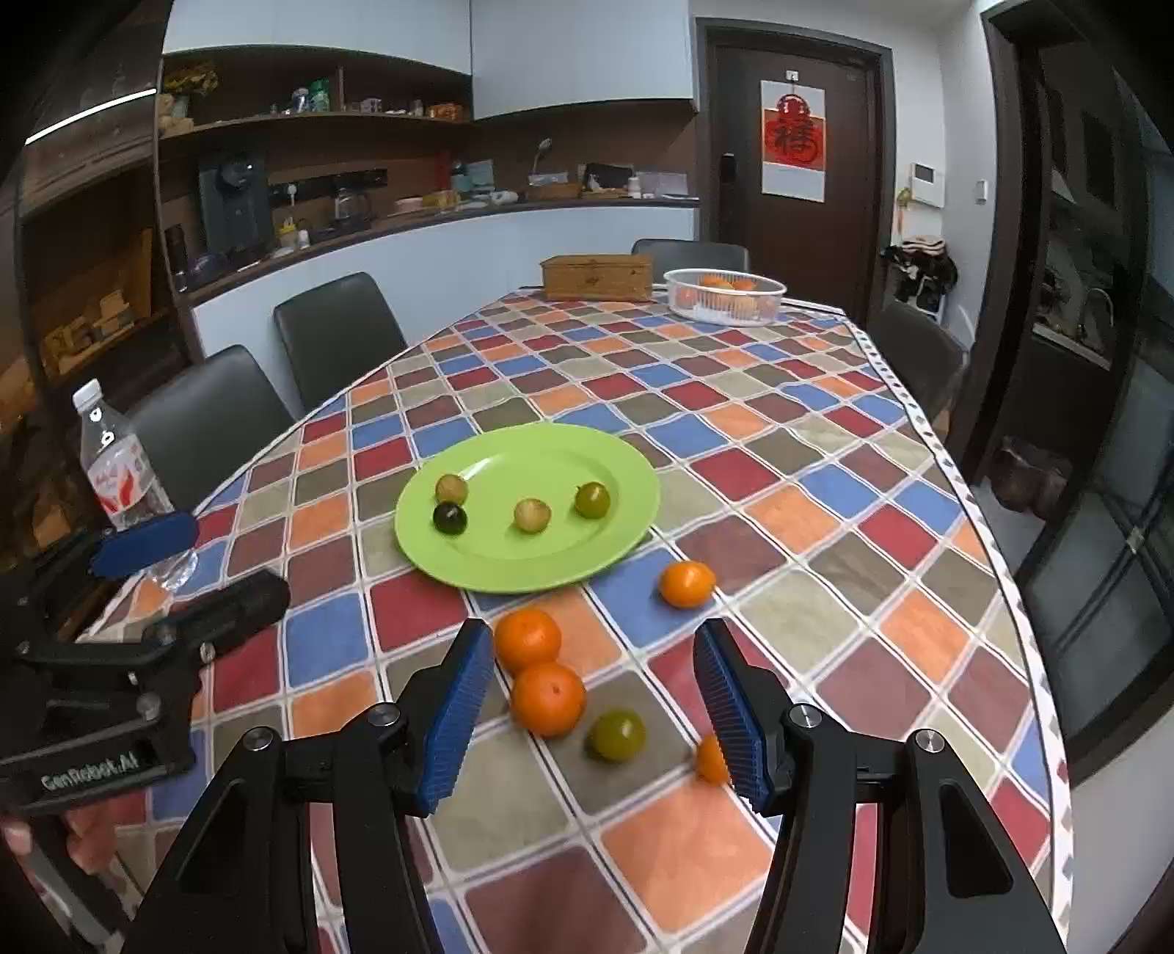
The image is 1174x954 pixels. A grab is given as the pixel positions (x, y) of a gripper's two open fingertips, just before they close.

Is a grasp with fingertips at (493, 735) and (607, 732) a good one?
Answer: No

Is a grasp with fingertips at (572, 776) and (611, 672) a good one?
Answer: No

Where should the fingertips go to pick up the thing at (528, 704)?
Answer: [[527, 760], [574, 662]]

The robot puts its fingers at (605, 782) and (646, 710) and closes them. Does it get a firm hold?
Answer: Yes

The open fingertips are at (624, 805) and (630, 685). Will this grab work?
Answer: Yes

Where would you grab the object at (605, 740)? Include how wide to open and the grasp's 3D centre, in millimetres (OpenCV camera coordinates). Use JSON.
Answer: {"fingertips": [[613, 787], [623, 699]], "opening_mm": 53, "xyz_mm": [13, 125, 217]}

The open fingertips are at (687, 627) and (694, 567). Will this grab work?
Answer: Yes

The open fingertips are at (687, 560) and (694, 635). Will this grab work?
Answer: Yes

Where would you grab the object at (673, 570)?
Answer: [[632, 611], [737, 583]]

